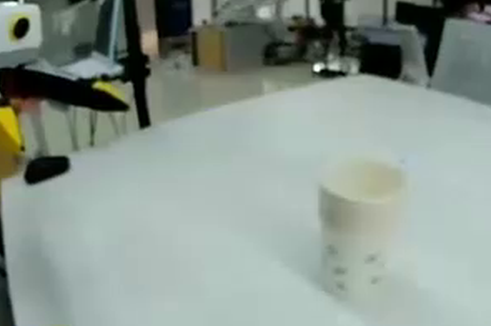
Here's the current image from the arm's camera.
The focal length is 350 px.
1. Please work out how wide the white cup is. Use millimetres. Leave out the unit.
62
